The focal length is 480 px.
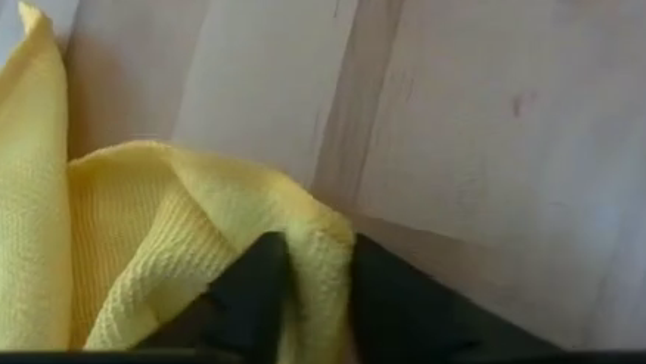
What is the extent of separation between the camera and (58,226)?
0.373 feet

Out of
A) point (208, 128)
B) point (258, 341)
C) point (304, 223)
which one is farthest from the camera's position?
point (208, 128)

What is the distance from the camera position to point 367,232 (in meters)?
0.11

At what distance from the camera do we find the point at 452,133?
0.11 meters

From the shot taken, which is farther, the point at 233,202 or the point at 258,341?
the point at 233,202

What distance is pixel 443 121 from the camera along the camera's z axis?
0.11 metres

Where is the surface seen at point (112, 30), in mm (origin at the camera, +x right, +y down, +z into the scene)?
(-66, -48, 143)

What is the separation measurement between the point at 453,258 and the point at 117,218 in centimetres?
8.2

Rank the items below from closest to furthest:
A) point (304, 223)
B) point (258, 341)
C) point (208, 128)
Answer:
point (258, 341) < point (304, 223) < point (208, 128)

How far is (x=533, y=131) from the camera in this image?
0.11 metres

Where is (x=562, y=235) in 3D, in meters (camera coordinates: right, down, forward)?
(0.048, 0.011, 0.101)

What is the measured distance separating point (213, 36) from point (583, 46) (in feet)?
0.30

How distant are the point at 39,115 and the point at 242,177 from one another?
0.06m

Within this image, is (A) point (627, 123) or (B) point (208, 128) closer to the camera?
(A) point (627, 123)

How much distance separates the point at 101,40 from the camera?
144mm

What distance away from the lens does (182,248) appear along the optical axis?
4.21 inches

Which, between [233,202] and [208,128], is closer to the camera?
[233,202]

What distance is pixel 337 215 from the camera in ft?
0.35

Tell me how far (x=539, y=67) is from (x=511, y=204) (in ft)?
0.10

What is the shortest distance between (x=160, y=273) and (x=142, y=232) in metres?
0.02

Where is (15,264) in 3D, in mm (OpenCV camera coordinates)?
(-75, 20, 109)

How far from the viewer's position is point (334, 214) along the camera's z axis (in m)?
0.10

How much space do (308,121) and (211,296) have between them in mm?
60
